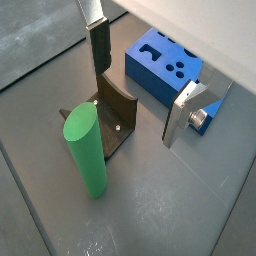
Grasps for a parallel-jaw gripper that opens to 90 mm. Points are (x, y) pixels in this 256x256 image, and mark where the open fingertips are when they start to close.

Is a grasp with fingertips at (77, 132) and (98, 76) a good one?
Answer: No

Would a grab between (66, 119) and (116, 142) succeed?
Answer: Yes

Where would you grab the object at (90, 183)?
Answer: [[61, 125], [114, 153]]

